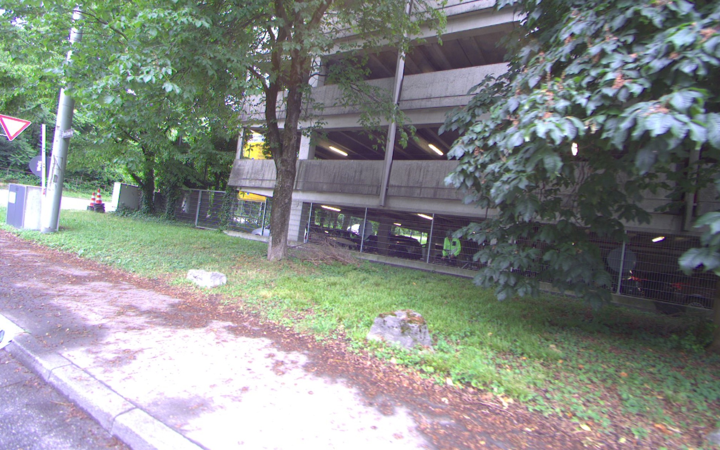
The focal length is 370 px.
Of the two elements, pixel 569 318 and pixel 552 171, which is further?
pixel 569 318

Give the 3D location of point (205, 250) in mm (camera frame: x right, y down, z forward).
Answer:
(-4404, 409, 10438)

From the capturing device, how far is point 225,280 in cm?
657

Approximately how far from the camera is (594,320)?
20.7ft

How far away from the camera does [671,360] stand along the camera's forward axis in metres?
4.65

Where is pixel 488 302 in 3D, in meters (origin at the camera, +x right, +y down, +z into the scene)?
(2.42, 1.24, 7.07)

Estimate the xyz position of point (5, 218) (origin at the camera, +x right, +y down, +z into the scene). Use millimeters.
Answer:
(-11873, -544, 12329)

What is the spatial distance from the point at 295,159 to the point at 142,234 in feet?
23.3

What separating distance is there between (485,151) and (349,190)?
930 cm

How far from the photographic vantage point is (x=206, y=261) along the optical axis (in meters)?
8.45

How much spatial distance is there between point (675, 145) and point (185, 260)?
8677 millimetres

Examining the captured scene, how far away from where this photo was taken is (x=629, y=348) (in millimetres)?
4951

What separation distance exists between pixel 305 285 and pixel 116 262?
13.5ft

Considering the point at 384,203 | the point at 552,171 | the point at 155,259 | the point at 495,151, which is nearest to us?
the point at 552,171

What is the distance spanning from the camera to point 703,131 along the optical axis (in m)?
2.17

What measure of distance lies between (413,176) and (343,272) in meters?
4.96

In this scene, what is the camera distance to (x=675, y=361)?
15.2 feet

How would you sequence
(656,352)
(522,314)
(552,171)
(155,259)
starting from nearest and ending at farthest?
(552,171) < (656,352) < (522,314) < (155,259)

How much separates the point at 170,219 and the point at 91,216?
355 centimetres

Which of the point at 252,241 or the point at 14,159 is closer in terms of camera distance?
the point at 252,241

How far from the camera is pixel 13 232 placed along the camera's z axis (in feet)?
32.5

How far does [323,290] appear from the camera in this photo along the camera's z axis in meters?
6.61

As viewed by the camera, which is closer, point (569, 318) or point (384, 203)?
point (569, 318)
